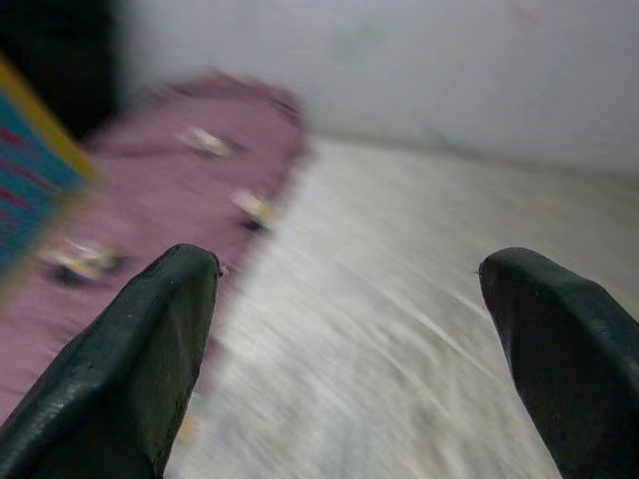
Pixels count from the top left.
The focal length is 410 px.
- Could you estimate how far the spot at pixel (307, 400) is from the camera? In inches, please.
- around 19 in
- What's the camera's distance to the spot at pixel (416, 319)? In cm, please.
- around 63 cm
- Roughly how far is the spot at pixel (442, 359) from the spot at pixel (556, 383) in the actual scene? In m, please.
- around 0.53 m
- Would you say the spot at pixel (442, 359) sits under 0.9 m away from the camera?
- yes
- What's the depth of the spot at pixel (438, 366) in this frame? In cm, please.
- around 55 cm
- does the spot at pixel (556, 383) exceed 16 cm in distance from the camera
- no
